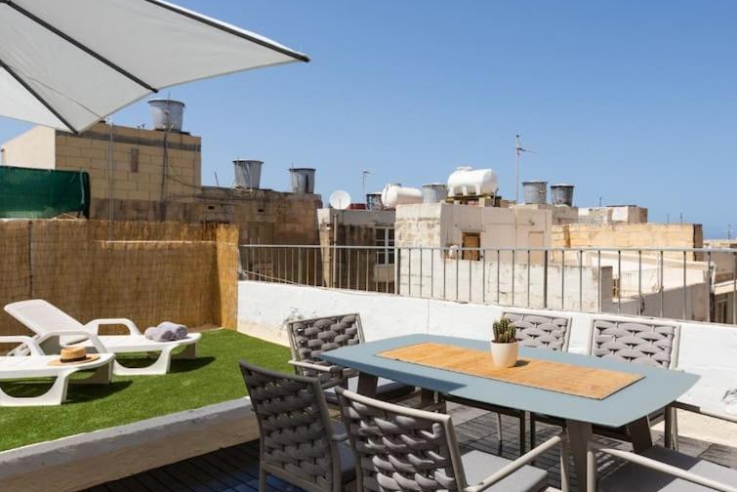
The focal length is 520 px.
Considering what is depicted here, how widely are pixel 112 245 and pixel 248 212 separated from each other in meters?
4.90

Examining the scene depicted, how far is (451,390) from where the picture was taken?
2.44 m

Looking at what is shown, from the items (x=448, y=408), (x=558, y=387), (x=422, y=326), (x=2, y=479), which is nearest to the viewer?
(x=558, y=387)

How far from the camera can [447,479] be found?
5.74ft

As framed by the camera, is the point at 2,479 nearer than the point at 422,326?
Yes

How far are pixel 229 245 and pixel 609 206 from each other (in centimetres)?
2232

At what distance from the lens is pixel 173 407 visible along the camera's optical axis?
4401mm

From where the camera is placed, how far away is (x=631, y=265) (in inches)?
570

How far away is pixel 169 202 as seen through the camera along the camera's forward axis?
1144cm

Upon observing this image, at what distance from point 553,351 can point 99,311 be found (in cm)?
648

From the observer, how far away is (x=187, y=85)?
2.74 meters

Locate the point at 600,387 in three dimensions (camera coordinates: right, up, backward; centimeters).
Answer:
(108, -66, -242)

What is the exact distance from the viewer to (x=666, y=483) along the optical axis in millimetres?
2078

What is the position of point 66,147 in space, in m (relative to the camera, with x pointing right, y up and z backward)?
(-6.36, 2.06, -10.93)

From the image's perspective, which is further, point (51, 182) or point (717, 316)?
point (717, 316)

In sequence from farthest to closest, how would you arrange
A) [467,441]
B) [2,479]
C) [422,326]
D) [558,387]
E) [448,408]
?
[422,326]
[448,408]
[467,441]
[2,479]
[558,387]

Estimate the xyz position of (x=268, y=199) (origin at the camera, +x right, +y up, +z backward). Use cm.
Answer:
(-242, 112, -1266)

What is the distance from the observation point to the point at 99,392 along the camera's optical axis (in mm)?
4854

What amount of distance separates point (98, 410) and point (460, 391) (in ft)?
11.0

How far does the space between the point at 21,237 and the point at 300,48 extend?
6.28 m

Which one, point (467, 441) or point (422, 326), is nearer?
point (467, 441)

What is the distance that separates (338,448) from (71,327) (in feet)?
16.0

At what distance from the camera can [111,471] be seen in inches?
128
